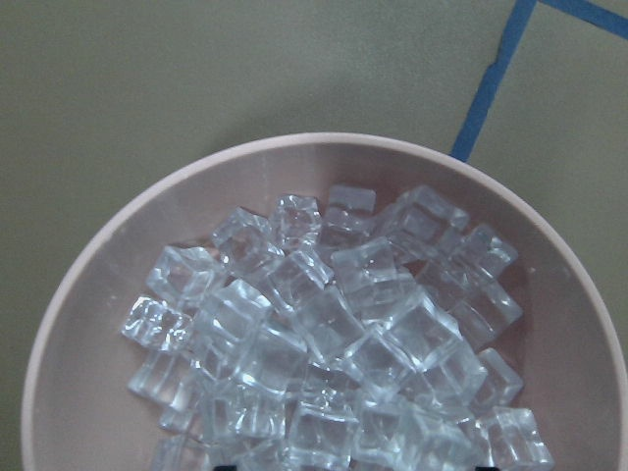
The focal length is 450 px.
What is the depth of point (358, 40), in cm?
23.9
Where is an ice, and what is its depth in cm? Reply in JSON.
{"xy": [295, 218], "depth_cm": 20.0}
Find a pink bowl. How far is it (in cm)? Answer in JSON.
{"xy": [83, 422], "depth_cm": 17.5}
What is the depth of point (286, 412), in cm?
18.7
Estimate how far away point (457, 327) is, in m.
0.19
